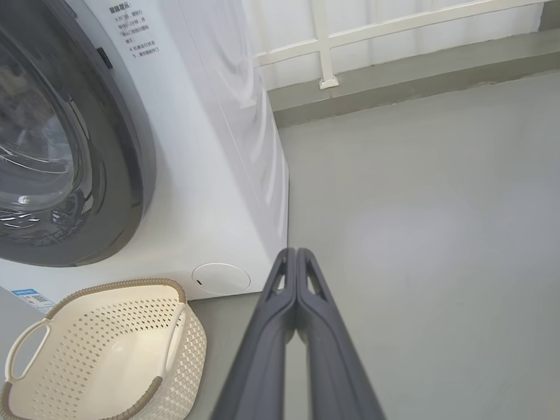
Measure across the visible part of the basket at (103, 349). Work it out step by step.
Physical size ≈ 30.5 cm
Opposite edges: (10, 349), (205, 349)
Size in pixels = 205 - 10 = 195 px
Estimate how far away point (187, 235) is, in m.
0.440
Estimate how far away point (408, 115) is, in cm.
91.1
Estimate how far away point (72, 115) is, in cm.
27.5
